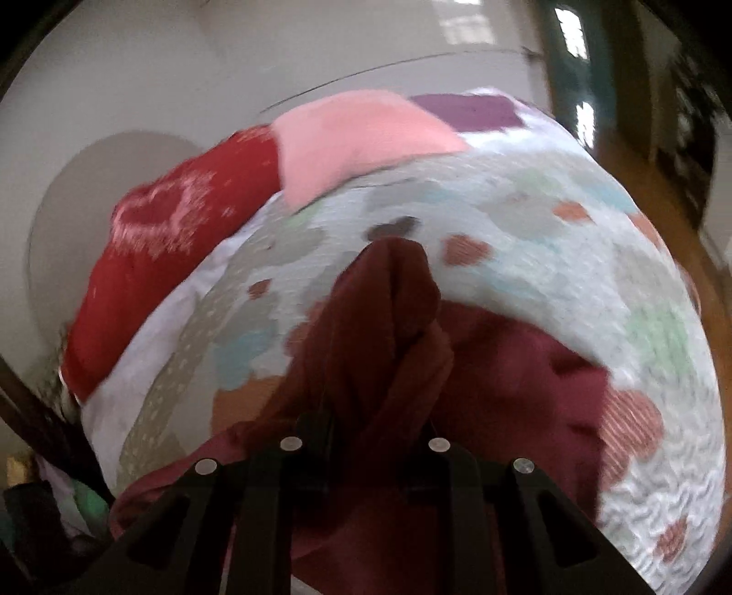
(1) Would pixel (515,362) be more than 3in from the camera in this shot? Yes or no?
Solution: Yes
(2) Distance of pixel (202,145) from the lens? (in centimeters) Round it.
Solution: About 147cm
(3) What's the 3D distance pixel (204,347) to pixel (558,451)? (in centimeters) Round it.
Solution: About 43cm
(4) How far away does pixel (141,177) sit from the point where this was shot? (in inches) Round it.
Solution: About 44in
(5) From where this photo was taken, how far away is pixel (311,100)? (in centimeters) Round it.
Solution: About 164cm
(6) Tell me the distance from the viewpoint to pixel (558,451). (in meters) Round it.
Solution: About 0.13m
